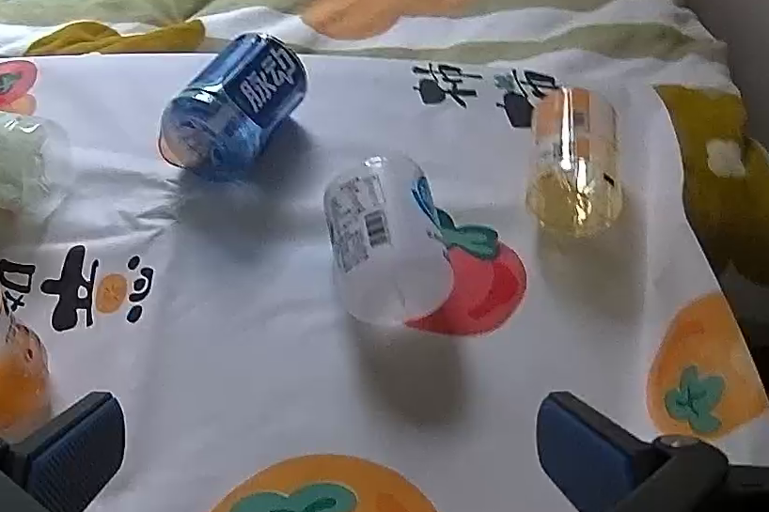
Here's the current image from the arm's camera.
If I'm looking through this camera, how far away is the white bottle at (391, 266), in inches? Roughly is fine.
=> 14
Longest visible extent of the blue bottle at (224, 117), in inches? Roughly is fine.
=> 4
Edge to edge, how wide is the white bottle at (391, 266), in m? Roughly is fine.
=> 0.06
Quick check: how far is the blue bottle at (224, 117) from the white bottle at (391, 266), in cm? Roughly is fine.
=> 15
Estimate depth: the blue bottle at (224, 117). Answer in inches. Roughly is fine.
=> 17
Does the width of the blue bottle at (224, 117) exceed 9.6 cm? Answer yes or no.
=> no
